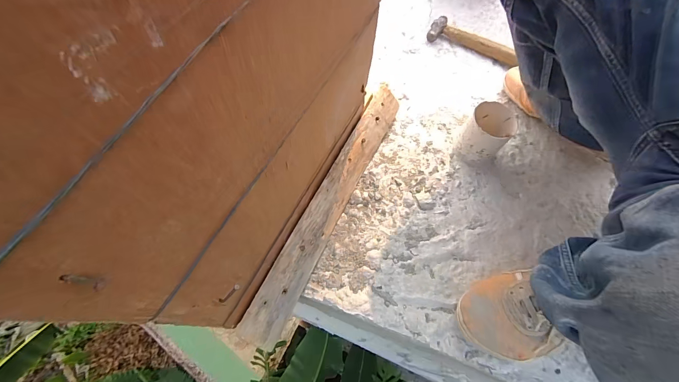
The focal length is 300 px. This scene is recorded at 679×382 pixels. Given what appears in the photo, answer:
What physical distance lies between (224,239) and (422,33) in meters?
0.669

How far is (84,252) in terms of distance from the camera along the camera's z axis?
5.27 inches

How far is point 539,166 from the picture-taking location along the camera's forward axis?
55.9 cm

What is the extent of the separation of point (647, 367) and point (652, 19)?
0.347 m

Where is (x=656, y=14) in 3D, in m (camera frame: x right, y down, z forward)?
(0.303, -0.169, 0.285)

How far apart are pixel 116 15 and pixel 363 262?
0.411 meters

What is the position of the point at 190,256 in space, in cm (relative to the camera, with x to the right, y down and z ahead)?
(-10.9, 4.8, 21.8)

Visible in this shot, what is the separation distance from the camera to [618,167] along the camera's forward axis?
1.317 ft

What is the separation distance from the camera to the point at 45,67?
0.299 feet

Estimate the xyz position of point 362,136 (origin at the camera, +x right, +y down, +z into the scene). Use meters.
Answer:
(0.040, -0.095, 0.513)

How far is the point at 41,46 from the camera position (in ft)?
0.289

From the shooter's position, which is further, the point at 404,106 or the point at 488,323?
the point at 404,106

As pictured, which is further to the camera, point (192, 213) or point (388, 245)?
point (388, 245)

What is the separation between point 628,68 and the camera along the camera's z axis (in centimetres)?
31.3

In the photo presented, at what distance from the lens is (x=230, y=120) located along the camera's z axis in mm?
189

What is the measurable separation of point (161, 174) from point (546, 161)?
64.0 centimetres

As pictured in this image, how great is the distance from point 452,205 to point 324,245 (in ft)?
0.765

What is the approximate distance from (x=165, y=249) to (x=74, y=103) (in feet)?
0.362

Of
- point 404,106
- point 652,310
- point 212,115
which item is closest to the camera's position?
point 652,310

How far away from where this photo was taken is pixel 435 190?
0.521 m

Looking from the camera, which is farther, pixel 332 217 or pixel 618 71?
pixel 332 217

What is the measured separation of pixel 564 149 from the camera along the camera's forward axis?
57.8 centimetres

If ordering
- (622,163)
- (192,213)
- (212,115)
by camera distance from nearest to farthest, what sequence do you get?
1. (212,115)
2. (192,213)
3. (622,163)
